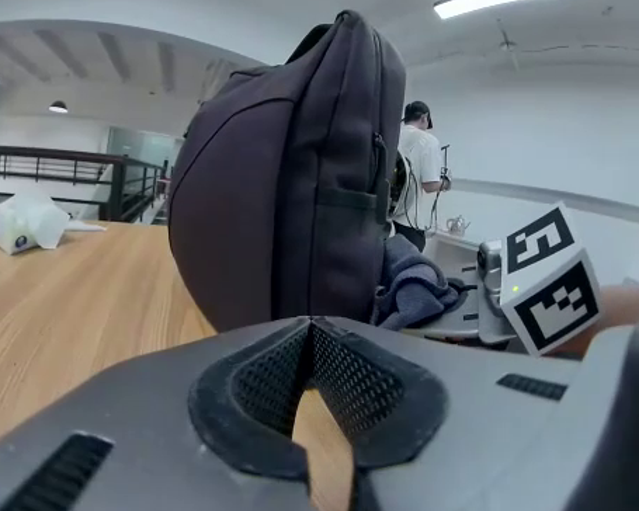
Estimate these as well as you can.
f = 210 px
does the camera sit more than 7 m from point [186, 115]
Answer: no
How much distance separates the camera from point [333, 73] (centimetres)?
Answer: Roughly 13.4 cm.
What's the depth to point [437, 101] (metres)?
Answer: It's 2.499 m away.
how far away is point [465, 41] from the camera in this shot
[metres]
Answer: 1.595 m from the camera.
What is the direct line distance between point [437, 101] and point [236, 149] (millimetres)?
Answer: Best guess: 3760 mm.
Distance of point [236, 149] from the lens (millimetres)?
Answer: Roughly 147 mm from the viewpoint.
